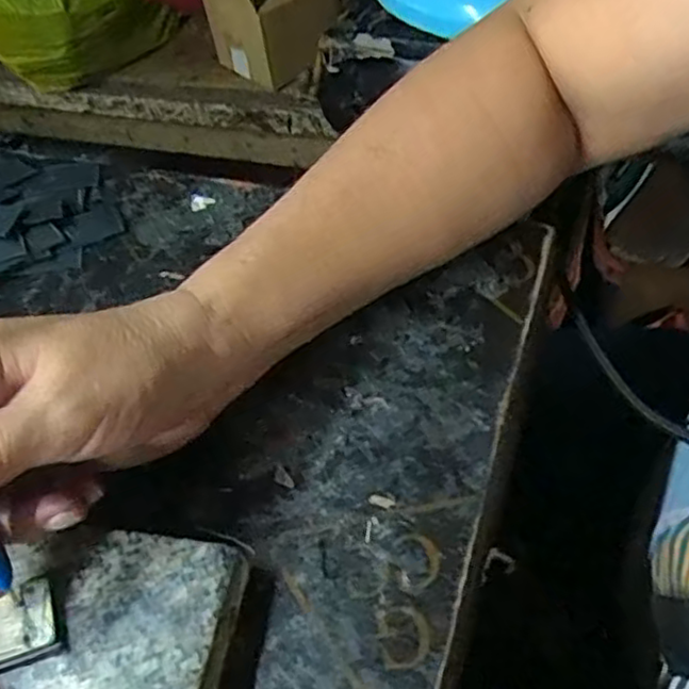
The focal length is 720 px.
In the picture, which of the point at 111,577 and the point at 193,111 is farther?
the point at 193,111

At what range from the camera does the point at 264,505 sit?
26.9cm

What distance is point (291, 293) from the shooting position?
0.878 feet

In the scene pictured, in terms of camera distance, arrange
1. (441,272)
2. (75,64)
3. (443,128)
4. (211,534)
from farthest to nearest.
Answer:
(75,64) > (441,272) > (443,128) > (211,534)

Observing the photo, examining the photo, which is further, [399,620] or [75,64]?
[75,64]

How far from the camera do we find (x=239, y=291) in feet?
0.852

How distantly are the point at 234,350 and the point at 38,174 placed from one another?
235 mm

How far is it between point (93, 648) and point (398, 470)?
119 mm

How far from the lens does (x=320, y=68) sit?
2.208 ft

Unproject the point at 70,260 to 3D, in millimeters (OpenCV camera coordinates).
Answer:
(-143, -44, 369)

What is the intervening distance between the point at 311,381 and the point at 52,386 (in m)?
0.112

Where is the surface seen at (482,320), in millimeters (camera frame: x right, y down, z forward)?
(59, -11, 308)

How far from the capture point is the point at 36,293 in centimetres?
36.0

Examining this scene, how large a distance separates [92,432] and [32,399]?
20mm

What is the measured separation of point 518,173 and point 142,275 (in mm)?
185

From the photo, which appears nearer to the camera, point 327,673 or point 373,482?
point 327,673

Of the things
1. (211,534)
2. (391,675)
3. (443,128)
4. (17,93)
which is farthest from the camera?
(17,93)

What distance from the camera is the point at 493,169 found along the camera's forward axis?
301 millimetres

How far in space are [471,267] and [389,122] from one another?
0.243ft

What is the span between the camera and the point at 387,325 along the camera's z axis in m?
0.313

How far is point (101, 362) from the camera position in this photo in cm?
22.4

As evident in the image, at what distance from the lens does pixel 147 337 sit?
0.774 ft

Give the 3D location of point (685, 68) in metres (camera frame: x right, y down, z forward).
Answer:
(0.124, -0.101, 0.263)
